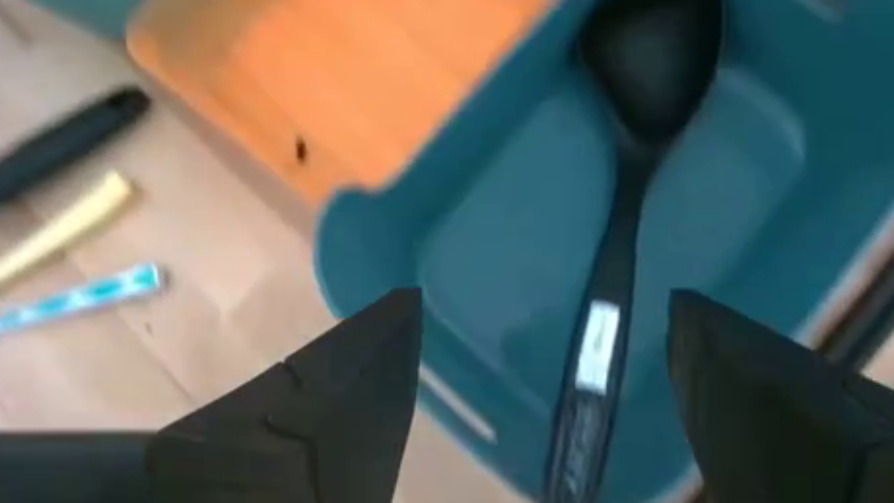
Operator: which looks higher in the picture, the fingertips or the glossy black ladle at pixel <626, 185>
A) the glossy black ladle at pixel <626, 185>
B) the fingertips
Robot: A
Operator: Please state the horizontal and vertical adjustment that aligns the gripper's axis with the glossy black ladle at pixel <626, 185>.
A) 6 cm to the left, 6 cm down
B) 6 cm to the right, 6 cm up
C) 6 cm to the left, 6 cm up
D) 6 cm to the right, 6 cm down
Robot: D
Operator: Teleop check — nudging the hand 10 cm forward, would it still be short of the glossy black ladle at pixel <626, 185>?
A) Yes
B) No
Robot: A
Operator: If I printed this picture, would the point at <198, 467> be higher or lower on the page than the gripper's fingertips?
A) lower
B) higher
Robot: A
